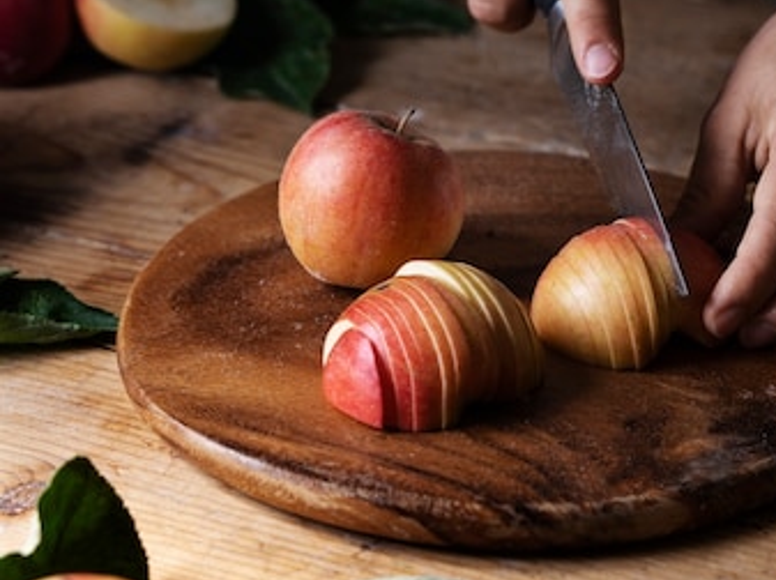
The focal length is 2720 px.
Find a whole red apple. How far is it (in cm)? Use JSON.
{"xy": [367, 196], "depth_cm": 103.5}
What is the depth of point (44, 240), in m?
1.11
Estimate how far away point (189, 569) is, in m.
0.89
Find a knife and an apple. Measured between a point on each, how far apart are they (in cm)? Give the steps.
Knife: pixel (599, 123), depth ≈ 106.8 cm
Apple: pixel (429, 348), depth ≈ 93.8 cm
Gap across the image ≈ 10.2 cm
Depth gap = 106.8 − 93.8 = 13.0 cm
Total distance = √(gap across the image² + depth gap²) = √(10.2² + 13.0²) = 16.5 cm
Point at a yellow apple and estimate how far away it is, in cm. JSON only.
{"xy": [150, 5], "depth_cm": 128.4}
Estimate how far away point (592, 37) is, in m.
1.05
